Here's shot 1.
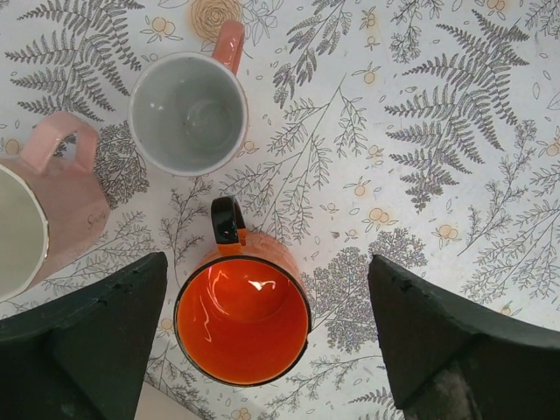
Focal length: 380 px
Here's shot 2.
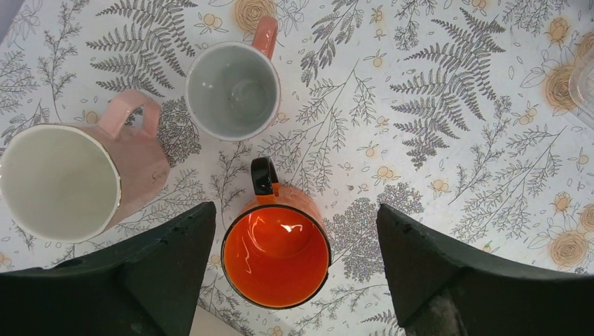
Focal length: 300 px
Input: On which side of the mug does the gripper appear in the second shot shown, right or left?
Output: Right.
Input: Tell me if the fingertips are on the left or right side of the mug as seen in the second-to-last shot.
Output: Right.
